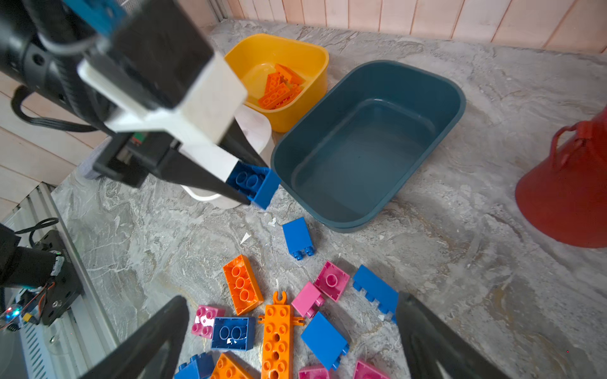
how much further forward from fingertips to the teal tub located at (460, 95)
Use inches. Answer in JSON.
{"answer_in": 8.4}

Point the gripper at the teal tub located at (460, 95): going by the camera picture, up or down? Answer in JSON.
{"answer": "up"}

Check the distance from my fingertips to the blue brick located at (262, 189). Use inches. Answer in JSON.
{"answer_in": 3.9}

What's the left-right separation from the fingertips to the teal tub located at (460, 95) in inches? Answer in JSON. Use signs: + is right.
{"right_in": 8.4}

